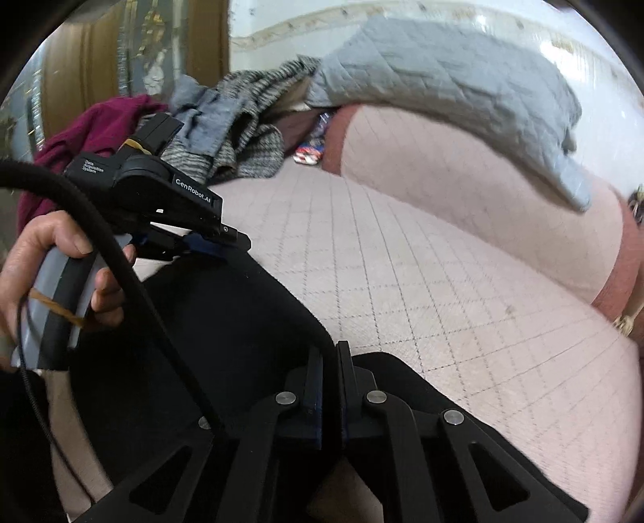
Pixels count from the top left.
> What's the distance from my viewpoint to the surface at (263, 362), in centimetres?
18.9 centimetres
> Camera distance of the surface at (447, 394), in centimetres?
17.8 centimetres
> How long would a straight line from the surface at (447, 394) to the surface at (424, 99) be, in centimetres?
49.0 centimetres
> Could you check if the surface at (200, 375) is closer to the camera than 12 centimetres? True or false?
False
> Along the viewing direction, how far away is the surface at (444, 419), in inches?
2.5 inches
